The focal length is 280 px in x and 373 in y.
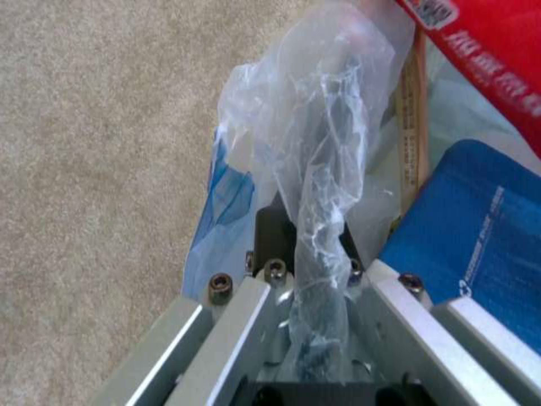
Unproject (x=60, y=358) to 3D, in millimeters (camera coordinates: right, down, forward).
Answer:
(-249, 138, 322)

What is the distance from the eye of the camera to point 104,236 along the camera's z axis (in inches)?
14.31

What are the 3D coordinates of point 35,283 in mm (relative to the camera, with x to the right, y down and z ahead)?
(-290, 74, 335)

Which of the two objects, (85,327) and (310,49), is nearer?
(310,49)

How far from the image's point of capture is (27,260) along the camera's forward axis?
34.0cm

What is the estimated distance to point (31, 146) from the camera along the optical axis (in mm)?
373

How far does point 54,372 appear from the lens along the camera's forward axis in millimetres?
318

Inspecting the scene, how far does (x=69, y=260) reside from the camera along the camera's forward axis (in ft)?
1.14

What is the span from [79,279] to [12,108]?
21.5cm

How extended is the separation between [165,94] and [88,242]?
0.20 meters

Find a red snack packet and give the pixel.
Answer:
(489, 51)

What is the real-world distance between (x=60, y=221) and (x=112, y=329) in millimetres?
131

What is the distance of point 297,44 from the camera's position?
131mm

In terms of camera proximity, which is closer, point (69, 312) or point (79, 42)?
point (69, 312)

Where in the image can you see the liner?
(315, 146)

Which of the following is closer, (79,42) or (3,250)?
(3,250)

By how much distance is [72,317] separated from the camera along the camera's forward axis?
33.4 cm

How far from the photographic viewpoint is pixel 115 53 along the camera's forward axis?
16.83 inches

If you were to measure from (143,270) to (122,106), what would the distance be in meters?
0.19
